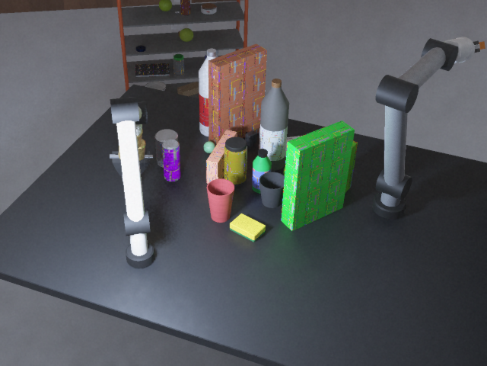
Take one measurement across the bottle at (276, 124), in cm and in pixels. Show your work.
True size ≈ 8.6 cm
Edge pixels: (260, 123), (287, 125)
Size in the image = √((287 - 260)² + (125 - 123)²) = 27 px
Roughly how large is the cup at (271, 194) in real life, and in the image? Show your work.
True size ≈ 10.9 cm
Edge pixels: (271, 172), (271, 207)
Size in the image = 207 - 172 = 35 px
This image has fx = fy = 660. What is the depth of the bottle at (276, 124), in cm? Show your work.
Distance from the camera = focal length × true size / size in the image = 660 × 8.6 / 27 = 210.2 cm
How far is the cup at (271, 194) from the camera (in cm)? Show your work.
Distance from the camera = focal length × true size / size in the image = 660 × 10.9 / 35 = 205.5 cm
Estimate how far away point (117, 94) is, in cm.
392.4
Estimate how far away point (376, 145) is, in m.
2.302
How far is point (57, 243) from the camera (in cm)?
188.2
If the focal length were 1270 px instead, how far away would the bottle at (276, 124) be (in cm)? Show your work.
Distance from the camera = focal length × true size / size in the image = 1270 × 8.6 / 27 = 404.5 cm
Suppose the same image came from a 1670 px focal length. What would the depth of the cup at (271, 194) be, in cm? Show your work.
Distance from the camera = focal length × true size / size in the image = 1670 × 10.9 / 35 = 520.1 cm
